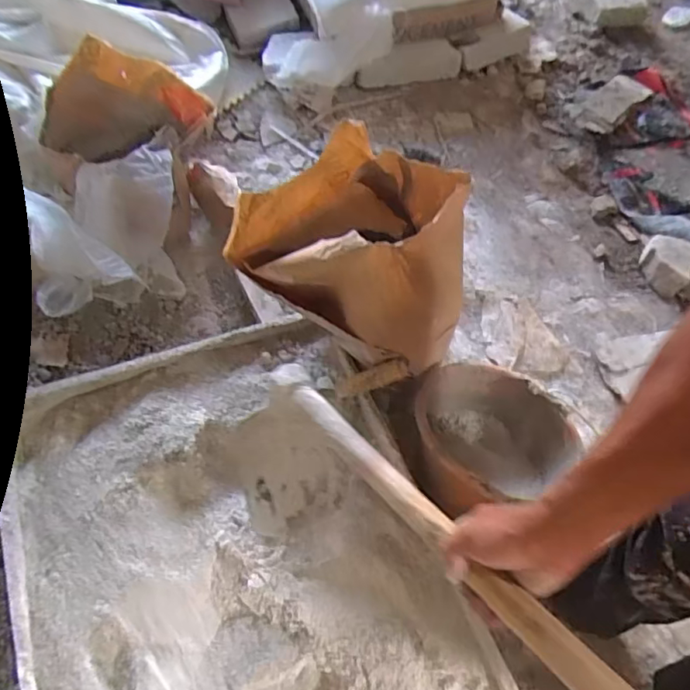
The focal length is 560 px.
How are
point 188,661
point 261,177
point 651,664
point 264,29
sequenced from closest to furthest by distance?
point 188,661
point 651,664
point 261,177
point 264,29

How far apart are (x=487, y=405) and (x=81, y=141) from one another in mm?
1041

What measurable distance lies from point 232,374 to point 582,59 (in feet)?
5.270

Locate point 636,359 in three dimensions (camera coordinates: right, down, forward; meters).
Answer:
(0.636, 0.031, 1.234)

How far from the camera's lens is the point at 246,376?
102.1cm

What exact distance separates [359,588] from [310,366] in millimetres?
394

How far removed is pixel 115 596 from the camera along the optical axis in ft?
2.567

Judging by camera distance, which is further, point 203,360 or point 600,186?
point 600,186

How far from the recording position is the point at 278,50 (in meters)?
1.510

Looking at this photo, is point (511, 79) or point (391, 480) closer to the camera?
point (391, 480)

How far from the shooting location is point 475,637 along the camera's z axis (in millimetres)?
827

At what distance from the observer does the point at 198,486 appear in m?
0.930

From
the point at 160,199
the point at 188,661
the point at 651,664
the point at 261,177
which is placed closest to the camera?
the point at 188,661

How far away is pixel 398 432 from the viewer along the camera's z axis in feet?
3.690

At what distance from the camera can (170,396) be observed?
0.983 meters

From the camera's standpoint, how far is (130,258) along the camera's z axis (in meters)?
1.169

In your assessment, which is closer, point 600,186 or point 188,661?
point 188,661

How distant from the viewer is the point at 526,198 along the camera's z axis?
1513 millimetres

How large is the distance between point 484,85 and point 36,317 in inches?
56.09

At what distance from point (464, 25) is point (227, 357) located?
1.312m

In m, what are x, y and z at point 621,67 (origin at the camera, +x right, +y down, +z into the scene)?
(0.897, -0.900, 1.834)

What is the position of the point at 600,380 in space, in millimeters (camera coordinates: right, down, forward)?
(547, 76, 1211)

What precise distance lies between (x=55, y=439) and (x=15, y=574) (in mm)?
215
